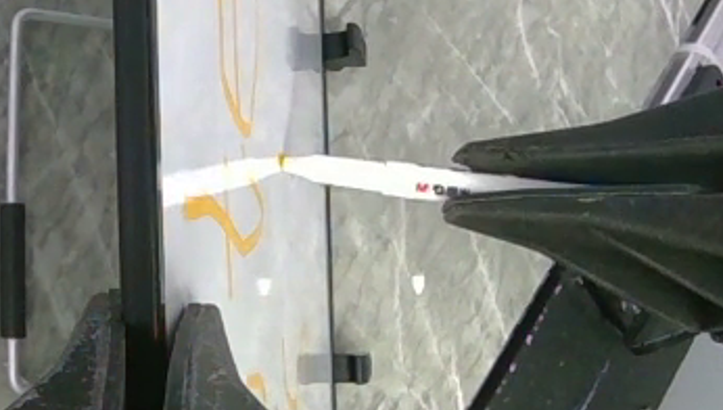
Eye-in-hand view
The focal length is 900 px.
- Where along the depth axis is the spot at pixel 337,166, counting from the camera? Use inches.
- The depth of the spot at pixel 337,166 is 10.5 inches.
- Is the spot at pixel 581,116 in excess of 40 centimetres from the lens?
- Yes.
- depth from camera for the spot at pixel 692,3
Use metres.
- The estimated depth of the spot at pixel 692,3 from the camera is 0.668 metres.
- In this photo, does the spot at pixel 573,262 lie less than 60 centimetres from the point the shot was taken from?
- Yes.
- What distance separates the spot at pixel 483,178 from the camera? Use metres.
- The camera sees the spot at pixel 483,178 at a depth of 0.257 metres.
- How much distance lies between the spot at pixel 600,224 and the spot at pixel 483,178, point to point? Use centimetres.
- The segment joining the spot at pixel 600,224 and the spot at pixel 483,178 has a length of 3.4 centimetres.
